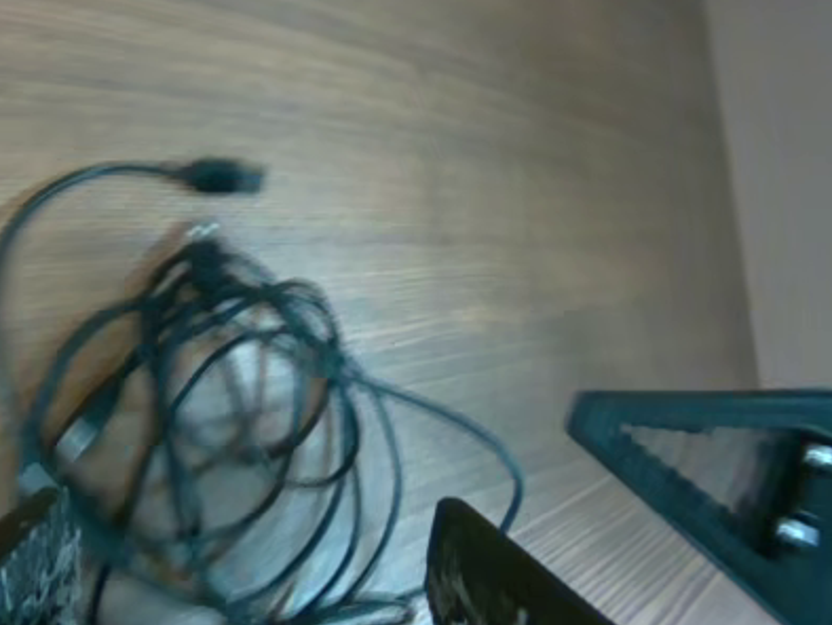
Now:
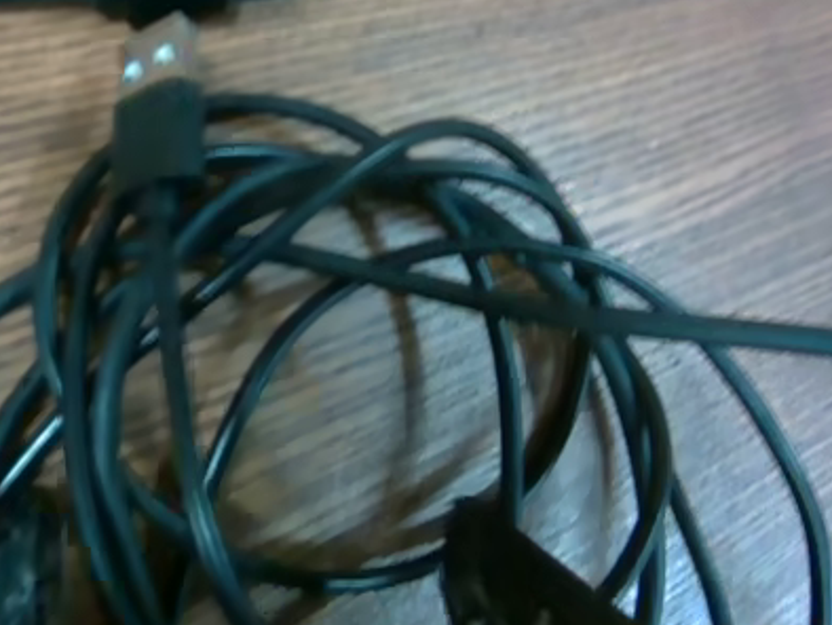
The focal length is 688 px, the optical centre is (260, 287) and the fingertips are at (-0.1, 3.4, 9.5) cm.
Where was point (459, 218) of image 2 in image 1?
[291, 321]
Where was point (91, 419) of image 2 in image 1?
[162, 364]
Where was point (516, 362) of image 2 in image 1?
[305, 385]
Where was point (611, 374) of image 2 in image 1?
[341, 402]
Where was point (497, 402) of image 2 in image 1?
[292, 401]
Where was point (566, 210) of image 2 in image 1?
[338, 328]
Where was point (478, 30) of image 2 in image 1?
[318, 238]
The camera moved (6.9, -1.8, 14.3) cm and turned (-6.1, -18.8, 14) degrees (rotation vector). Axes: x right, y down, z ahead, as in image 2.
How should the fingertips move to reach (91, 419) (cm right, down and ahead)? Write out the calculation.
Same point in image 1: (162, 364)
Lens distortion: small
With the camera's turn undone = (162, 364) rotated by (6.1, 18.8, -14) degrees = (401, 285)
Parallax in x = 401 − 91 = 310 px
Pixels from centre = 401 − 260 = 141 px
Depth = (focal length × move right − pixels from centre × move ahead) / parallax = (688 × 6.9 − 141 × 14.3) / 310 = (4747.2 − 2016.3) / 310 = 2730.9 / 310 = 8.8 cm
Right of the camera = (x − centre x) × depth / focal length = (91 − 260) × 8.8 / 688 = -2.2 cm
Down from the camera = (y − centre y) × depth / focal length = (419 − 287) × 8.8 / 688 = 1.7 cm
From the fingertips = (right, down, depth) − fingertips = (-2.2, 1.7, 8.8) − (-0.1, 3.4, 9.5) = (-2.1, -1.7, -0.7) cm
Would the fingertips close on that exact spot? maybe
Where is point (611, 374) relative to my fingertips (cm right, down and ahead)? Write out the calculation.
Same point in image 1: (341, 402)
Lens distortion: small
With the camera's turn undone = (341, 402) rotated by (6.1, 18.8, -14) degrees = (604, 281)
Parallax in y = 281 − 374 = -93 px
Pixels from centre = 281 − 287 = -6 px
Depth = (focal length × move down − pixels from centre × move ahead) / parallax = (688 × (-1.8) − (-6) × 14.3) / (-93) = (-1238.4 − (-85.8)) / (-93) = -1152.6 / (-93) = 12.4 cm
Right of the camera = (x − centre x) × depth / focal length = (611 − 260) × 12.4 / 688 = 6.3 cm
Down from the camera = (y − centre y) × depth / focal length = (374 − 287) × 12.4 / 688 = 1.6 cm
From the fingertips = (right, down, depth) − fingertips = (6.3, 1.6, 12.4) − (-0.1, 3.4, 9.5) = (6.4, -1.8, 2.9) cm
Would the fingertips close on that exact spot? no
